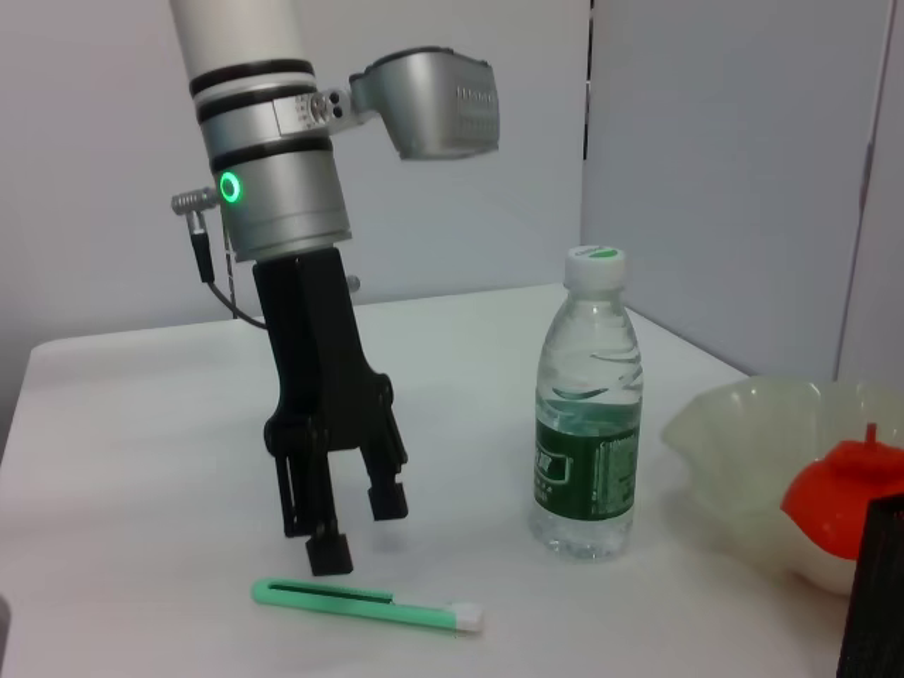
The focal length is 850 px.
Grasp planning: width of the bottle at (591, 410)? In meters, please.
0.059
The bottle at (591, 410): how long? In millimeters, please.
181
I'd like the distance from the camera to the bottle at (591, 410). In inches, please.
18.4
